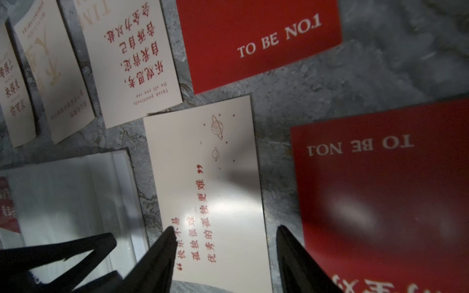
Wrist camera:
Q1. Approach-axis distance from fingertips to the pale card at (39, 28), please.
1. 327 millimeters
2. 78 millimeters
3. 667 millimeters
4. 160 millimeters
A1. 4

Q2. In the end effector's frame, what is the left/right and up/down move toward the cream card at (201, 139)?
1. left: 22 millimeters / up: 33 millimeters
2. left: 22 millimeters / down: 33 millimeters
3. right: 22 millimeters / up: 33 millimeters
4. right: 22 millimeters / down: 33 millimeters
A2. 1

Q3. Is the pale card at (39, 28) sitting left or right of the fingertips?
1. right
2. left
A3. 2

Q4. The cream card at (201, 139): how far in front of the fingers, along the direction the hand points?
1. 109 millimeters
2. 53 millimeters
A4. 2

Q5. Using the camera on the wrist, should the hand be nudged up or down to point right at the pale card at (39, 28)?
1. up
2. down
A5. 1

